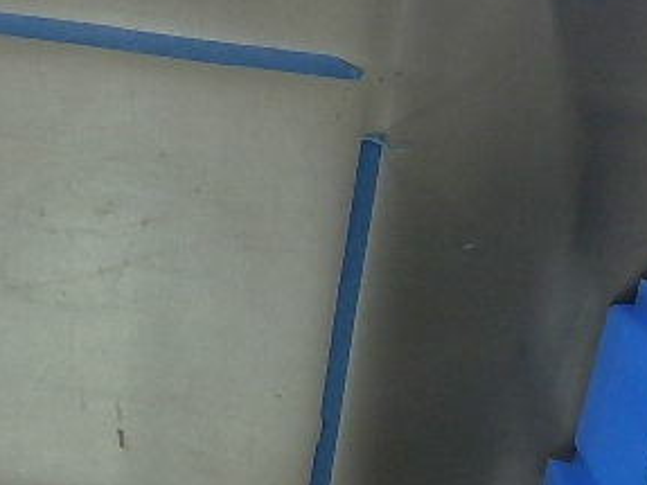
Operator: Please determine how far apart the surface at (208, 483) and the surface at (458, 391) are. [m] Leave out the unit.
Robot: 0.135
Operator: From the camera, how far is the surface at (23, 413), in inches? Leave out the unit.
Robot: 20.4
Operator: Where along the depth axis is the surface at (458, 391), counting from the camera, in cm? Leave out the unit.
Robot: 51.1
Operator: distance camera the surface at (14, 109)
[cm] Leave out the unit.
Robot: 49.2
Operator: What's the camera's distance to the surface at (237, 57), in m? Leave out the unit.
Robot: 0.486
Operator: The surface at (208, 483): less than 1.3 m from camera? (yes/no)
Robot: Yes
